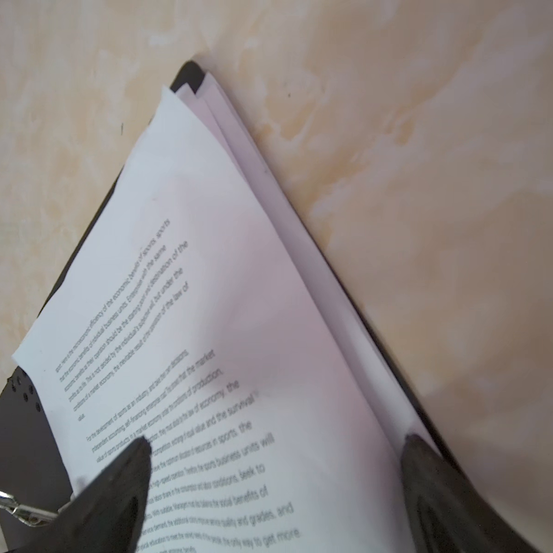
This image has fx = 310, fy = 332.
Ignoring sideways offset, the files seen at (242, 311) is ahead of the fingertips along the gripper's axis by 37 mm.
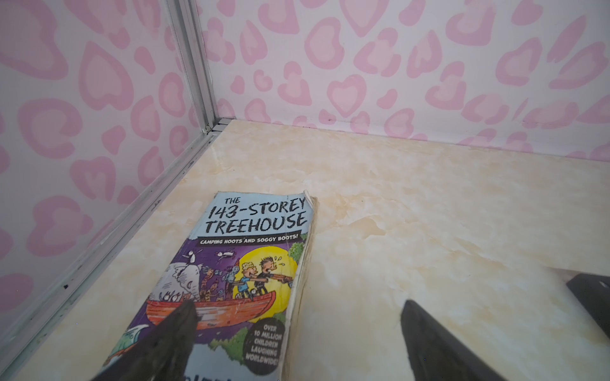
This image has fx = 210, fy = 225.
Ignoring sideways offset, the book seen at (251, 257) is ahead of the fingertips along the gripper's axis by 85 mm.
